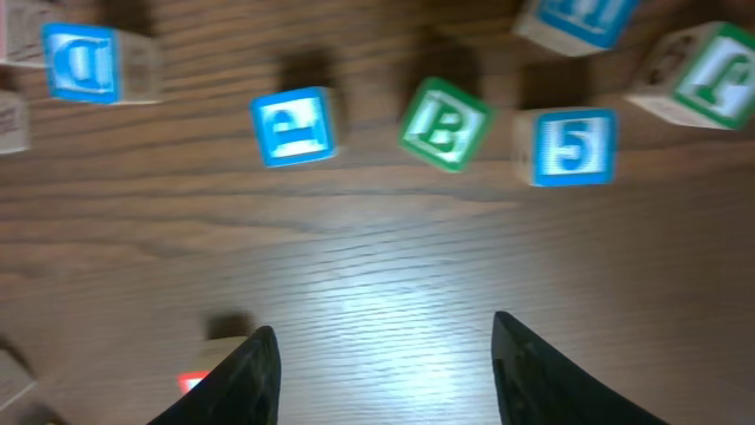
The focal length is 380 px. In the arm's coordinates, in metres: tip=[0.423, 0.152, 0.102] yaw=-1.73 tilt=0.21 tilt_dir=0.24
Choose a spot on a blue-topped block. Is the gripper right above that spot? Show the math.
Blue-topped block: pixel (291, 119)
Where the gripper would land: (392, 229)
Gap right in the image ≈ -0.040 m
Gap up in the image ≈ 0.056 m
Image right, in the arm's axes = (cos(yaw), sin(yaw)) = (cos(-1.73), sin(-1.73)) = (-0.159, -0.987)
Image up, in the arm's axes = (-sin(yaw), cos(yaw)) = (0.987, -0.159)
Move = gap right · image right + gap up · image up = -0.040 · (-0.159, -0.987) + 0.056 · (0.987, -0.159) = (0.062, 0.031) m
New position = tip + move = (0.423, 0.152) + (0.062, 0.031) = (0.485, 0.183) m
Length of the move = √(0.062² + 0.031²) = 0.069 m
Lined up (within 0.02 m)? 0.069 ≥ 0.02, so no
